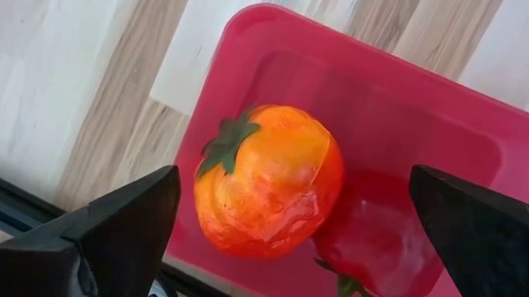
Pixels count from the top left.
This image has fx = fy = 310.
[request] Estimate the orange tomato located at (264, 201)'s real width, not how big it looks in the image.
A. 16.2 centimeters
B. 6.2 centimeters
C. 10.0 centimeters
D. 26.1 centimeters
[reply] B. 6.2 centimeters
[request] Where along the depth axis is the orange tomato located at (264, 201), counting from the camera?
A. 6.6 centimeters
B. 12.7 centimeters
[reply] B. 12.7 centimeters
